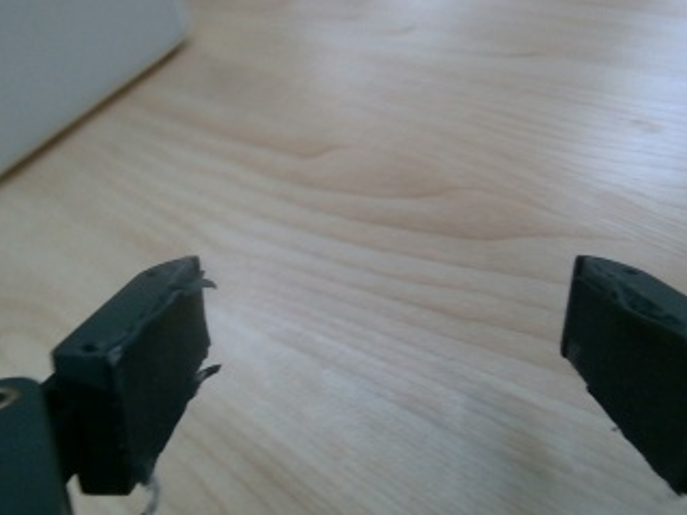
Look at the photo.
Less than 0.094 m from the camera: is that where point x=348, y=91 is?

no

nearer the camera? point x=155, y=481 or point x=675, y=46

point x=155, y=481

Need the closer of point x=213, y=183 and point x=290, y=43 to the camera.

point x=213, y=183

